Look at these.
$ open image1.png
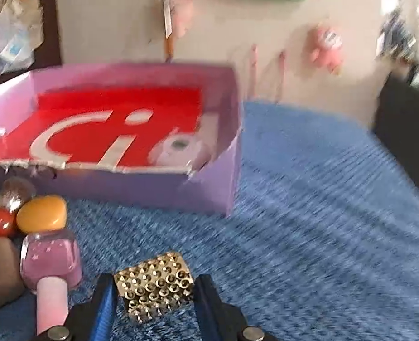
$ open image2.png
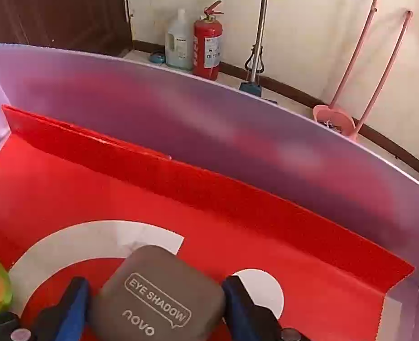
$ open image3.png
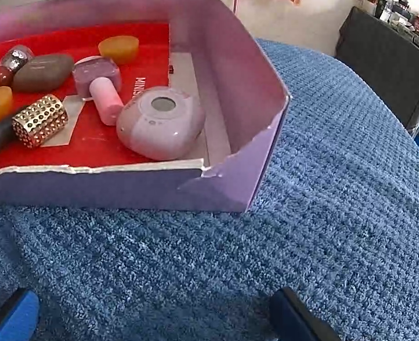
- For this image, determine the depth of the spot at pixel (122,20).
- ~0.244 m.
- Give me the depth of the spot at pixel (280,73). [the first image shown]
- ~1.329 m.
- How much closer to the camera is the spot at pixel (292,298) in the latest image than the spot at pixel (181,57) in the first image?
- 1.239 m.
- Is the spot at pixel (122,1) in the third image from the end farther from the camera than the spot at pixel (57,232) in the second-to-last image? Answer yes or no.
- Yes.
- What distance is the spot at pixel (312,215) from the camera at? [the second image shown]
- ~0.115 m.
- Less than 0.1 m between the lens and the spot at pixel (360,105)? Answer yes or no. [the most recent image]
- No.
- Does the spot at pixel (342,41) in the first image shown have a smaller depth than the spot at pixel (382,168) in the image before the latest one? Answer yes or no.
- No.
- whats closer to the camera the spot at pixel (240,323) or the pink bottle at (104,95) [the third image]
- The spot at pixel (240,323).
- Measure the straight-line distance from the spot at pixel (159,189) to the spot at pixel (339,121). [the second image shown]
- ~1.244 m.
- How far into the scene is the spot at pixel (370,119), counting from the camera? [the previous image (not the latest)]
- ~1.150 m.
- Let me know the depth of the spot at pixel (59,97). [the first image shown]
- ~0.358 m.
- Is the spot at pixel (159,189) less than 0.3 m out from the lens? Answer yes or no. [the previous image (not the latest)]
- Yes.
